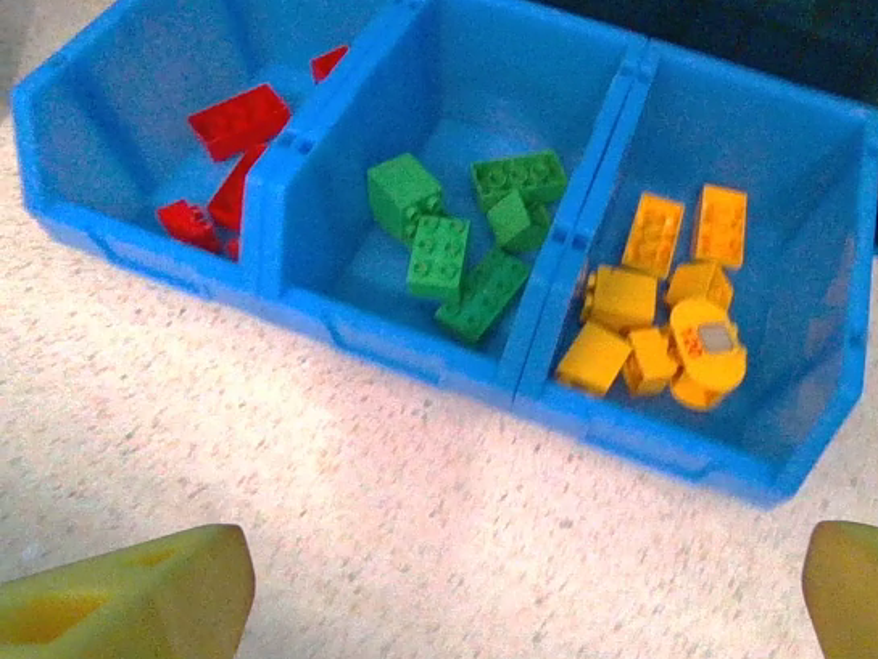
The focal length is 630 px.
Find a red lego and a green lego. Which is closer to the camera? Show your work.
Red lego: at (248, 118), depth: about 45.6 cm
Green lego: at (435, 266), depth: about 37.9 cm
Depths: 37.9 < 45.6
Answer: green lego
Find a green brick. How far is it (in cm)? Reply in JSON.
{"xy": [492, 284], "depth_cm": 40.5}
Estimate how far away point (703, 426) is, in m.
0.39
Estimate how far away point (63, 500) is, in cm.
33.9
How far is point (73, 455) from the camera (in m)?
0.35
